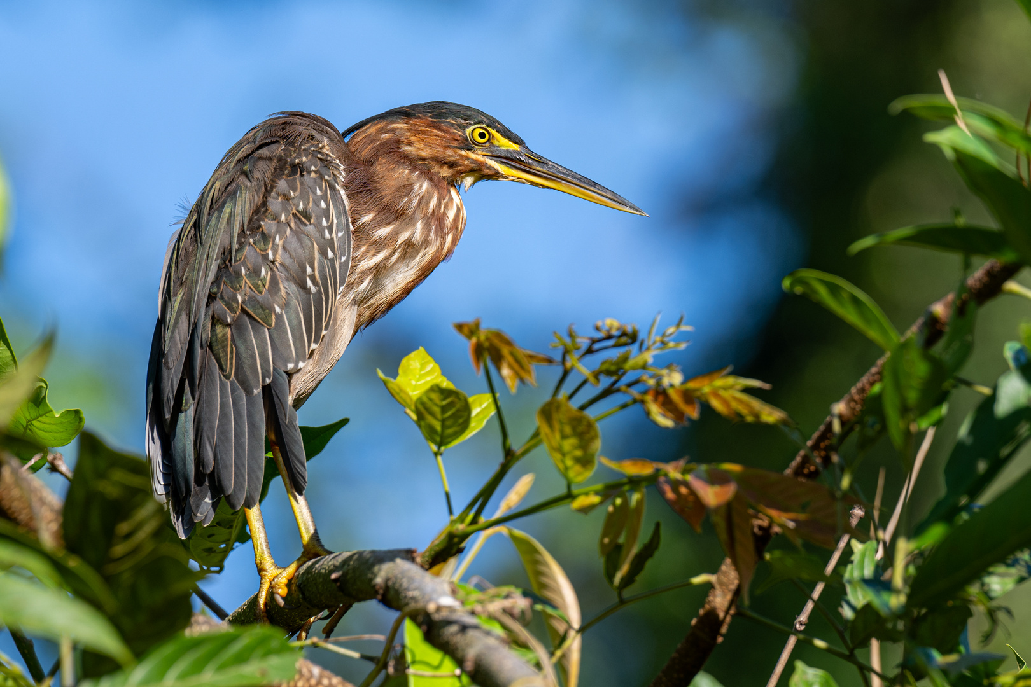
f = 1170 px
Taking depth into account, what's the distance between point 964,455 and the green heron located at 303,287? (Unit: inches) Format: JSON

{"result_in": 12.2}

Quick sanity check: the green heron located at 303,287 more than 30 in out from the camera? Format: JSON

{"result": false}

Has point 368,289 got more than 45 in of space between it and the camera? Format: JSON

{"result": false}

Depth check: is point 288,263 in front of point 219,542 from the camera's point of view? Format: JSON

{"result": false}

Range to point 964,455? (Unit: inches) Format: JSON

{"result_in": 10.1}

